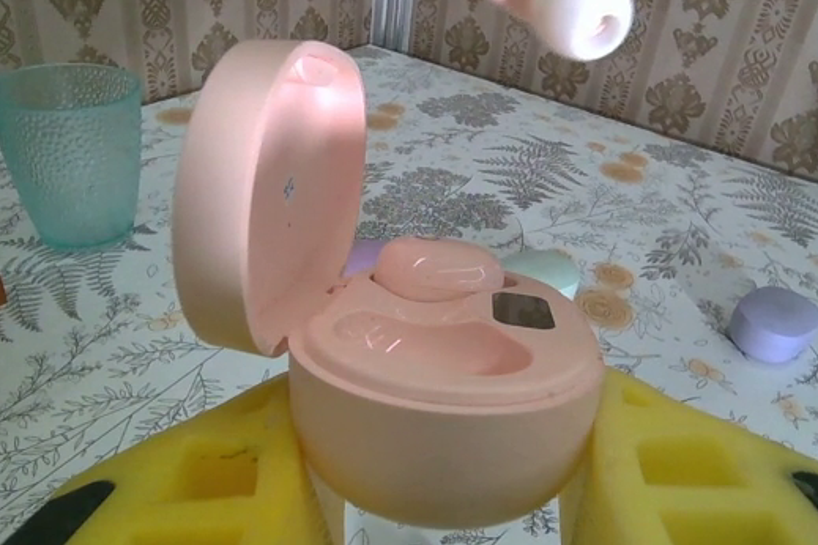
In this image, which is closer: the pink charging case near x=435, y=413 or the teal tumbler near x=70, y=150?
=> pink charging case
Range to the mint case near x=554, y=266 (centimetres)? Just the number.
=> 37.3
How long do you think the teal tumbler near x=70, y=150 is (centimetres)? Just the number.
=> 11.4
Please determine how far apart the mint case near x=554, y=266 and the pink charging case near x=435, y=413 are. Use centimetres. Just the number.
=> 32.3
